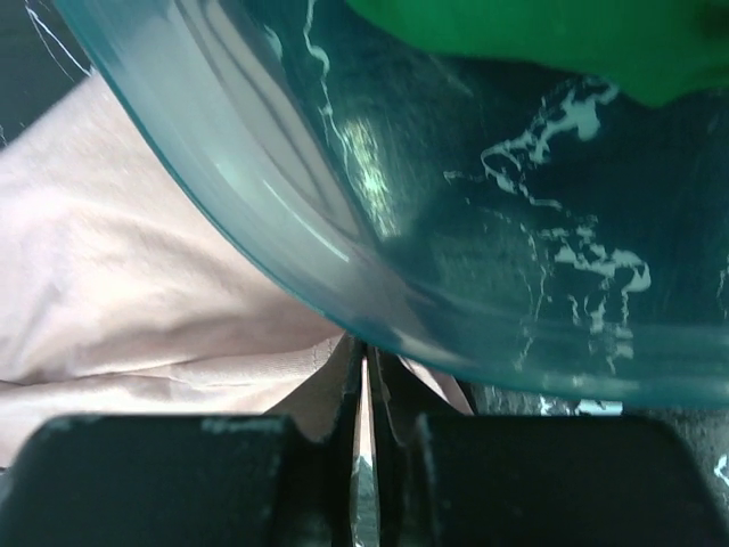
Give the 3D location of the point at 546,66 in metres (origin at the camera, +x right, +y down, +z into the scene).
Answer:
(0.049, -0.058, 0.122)

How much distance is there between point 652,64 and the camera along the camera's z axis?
0.113 metres

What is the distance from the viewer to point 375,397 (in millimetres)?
87

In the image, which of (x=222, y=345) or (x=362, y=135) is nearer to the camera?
(x=362, y=135)

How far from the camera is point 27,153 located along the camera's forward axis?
0.200 m

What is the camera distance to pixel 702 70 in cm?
11.1

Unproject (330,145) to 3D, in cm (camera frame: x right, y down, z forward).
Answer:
(-1.3, -4.6, 15.5)

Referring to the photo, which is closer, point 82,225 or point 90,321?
point 82,225

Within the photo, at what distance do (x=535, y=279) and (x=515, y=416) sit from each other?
0.136 meters

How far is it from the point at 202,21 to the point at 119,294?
0.153m

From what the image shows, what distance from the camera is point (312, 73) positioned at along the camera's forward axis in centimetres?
14.3

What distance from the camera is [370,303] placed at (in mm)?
186

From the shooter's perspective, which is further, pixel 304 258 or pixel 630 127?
pixel 304 258

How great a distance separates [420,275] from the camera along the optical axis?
0.573 ft

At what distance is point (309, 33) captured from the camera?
13.7 centimetres

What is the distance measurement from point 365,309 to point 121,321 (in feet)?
0.493

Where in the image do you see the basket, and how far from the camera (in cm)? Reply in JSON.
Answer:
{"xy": [286, 228], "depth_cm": 17.6}

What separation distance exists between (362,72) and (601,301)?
11.3cm
